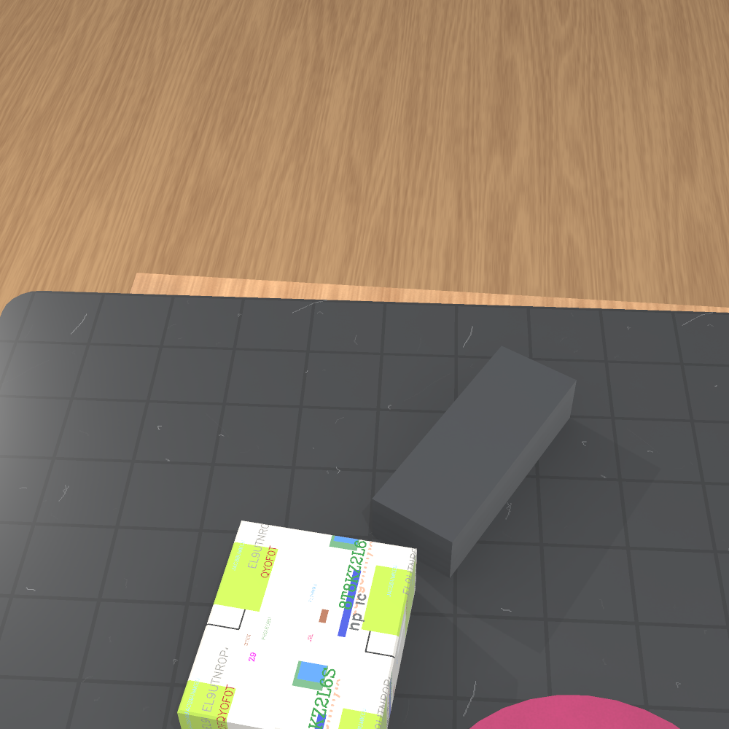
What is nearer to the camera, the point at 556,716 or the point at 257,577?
the point at 556,716

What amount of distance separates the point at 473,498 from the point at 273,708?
119 millimetres

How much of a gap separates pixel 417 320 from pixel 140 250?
3.902ft

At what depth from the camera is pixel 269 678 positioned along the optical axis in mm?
413

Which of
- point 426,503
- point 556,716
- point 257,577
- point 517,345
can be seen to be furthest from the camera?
point 517,345

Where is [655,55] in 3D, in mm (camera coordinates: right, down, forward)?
(504, -534, 2046)

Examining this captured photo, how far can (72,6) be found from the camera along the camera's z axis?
218.0cm

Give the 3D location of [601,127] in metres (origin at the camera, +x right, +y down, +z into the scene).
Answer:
(0.381, -0.382, 1.902)

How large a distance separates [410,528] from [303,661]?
0.250 feet

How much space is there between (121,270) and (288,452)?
1.208m

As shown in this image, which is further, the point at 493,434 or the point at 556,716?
the point at 493,434

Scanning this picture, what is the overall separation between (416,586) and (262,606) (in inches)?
2.77

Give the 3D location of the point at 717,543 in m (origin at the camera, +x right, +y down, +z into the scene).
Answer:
(0.145, 0.073, 0.485)

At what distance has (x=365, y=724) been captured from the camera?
1.315 feet

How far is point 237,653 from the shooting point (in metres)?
0.420

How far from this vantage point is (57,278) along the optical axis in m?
1.665

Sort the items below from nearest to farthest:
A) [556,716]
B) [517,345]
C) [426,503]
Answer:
[556,716] < [426,503] < [517,345]

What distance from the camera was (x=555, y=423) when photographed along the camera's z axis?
0.516m

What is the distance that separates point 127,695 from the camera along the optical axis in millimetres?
441

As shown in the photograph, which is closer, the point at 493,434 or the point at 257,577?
the point at 257,577

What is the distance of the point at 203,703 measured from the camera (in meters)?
0.407

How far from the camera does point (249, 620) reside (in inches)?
16.89

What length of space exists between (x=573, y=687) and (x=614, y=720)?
6.1cm
